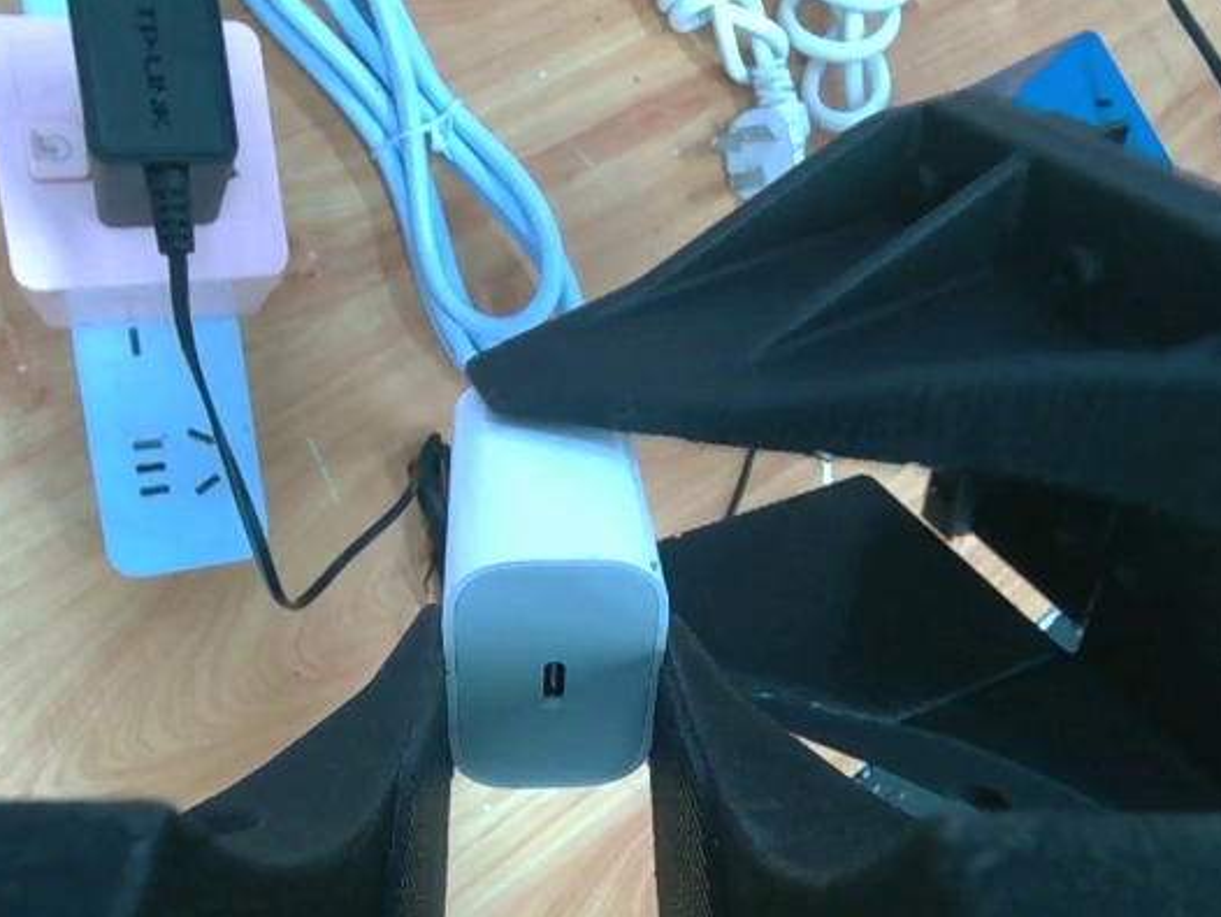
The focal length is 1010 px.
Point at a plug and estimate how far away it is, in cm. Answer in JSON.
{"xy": [161, 140], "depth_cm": 17.8}
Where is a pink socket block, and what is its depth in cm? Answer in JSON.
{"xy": [87, 268], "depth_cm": 21.7}
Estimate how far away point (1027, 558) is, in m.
0.17
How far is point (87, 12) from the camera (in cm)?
17.3
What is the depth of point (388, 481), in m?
0.33
